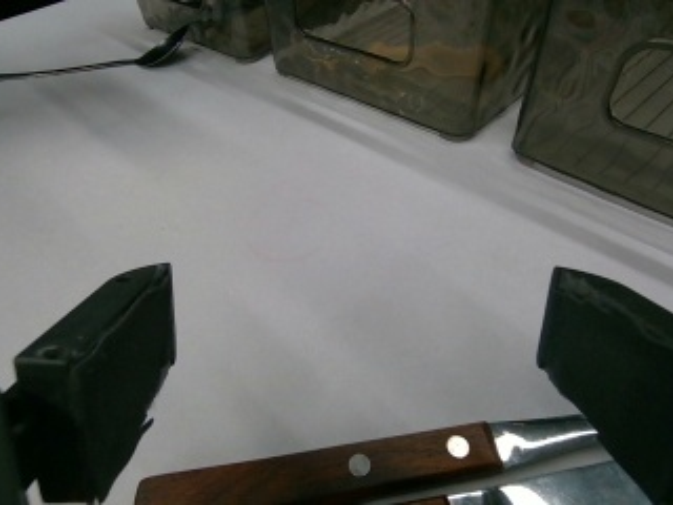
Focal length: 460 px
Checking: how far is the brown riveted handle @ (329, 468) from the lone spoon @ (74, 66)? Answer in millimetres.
about 369 millimetres

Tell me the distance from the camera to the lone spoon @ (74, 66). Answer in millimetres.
about 348 millimetres

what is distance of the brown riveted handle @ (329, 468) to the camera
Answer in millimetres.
about 122 millimetres

